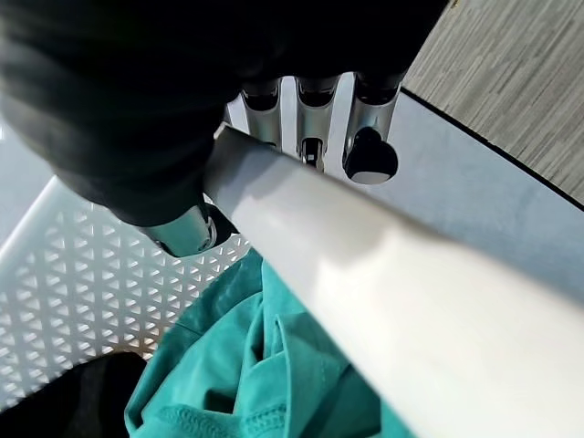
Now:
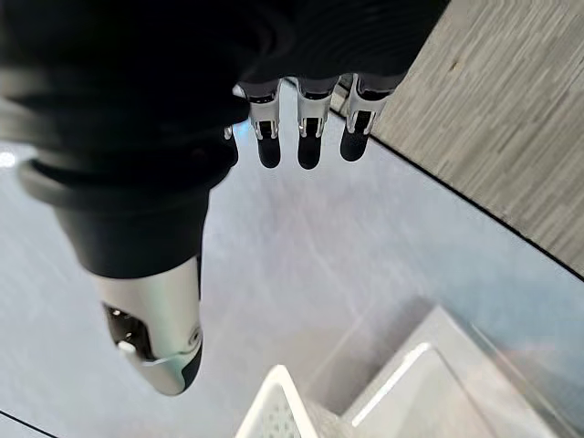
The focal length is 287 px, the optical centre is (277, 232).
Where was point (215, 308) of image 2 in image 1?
hidden
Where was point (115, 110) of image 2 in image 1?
on the gripper
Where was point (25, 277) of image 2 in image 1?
out of view
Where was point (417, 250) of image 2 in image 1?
hidden
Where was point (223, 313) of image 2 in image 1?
hidden
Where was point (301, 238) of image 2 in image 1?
hidden
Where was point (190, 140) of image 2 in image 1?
on the gripper
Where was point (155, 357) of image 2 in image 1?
on the gripper
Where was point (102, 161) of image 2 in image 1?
on the gripper
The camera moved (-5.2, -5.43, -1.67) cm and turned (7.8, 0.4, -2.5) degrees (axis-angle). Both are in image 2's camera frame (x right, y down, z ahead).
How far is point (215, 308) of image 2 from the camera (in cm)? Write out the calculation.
Same point in image 1: hidden, so can't triangulate
Estimated depth ≈ 41.6 cm
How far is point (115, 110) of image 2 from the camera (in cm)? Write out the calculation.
Same point in image 1: it moves with the camera, so can't triangulate
Estimated depth ≈ 4.2 cm
